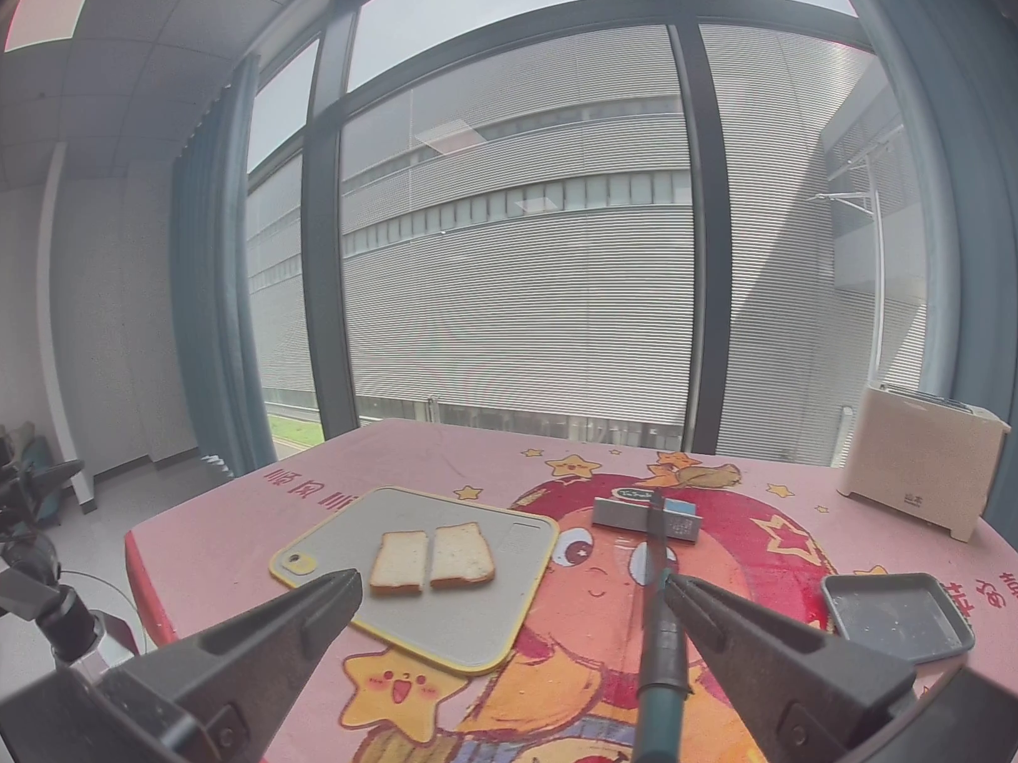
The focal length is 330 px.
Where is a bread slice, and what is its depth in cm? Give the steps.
Position in the image: (463, 563)
Edges: (432, 557), (490, 552)
Size in the image = √((490 − 432)² + (557 − 552)²) = 58 px
Real size ≈ 5.3 cm
Depth = focal length × real size ÷ size in the image = 330 × 5.3 ÷ 58 = 30.2 cm
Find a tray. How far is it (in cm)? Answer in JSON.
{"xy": [463, 629], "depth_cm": 21.6}
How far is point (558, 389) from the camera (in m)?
1.012
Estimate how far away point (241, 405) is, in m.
1.416
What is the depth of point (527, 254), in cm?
92.0
